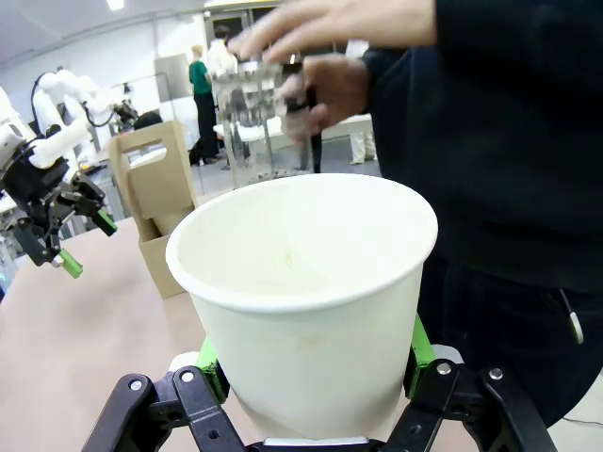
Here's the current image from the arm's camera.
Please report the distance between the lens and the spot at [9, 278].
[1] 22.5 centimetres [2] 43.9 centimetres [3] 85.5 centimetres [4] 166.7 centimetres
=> 4
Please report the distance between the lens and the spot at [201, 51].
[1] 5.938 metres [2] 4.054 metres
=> 2
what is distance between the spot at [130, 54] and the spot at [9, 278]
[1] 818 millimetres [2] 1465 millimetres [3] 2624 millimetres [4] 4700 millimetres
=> 4
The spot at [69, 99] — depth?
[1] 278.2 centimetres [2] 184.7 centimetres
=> 2
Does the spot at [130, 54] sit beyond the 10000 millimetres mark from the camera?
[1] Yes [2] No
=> 2
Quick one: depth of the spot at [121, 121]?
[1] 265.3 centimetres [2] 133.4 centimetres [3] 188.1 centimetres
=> 3
